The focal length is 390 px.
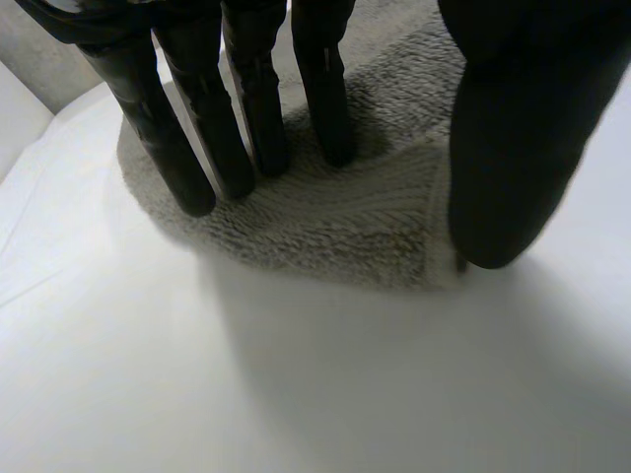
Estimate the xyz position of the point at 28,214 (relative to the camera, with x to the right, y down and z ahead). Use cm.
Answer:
(-23.8, -2.1, 31.7)

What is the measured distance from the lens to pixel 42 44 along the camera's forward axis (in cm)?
60.0

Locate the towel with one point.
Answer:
(345,218)

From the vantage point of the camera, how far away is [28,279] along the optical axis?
0.235m

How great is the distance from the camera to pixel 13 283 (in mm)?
239

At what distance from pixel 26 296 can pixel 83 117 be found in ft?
1.138

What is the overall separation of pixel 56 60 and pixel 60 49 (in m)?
0.019

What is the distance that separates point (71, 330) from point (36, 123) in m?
0.545

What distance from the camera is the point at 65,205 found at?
30.0 centimetres

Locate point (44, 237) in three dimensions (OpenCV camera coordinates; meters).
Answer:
(-0.191, -0.001, 0.270)

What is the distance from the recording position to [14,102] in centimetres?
55.8

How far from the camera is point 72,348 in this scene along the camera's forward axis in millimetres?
179

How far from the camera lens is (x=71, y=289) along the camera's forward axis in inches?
8.29

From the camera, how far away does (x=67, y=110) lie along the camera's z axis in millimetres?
613

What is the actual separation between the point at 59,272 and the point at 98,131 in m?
0.238
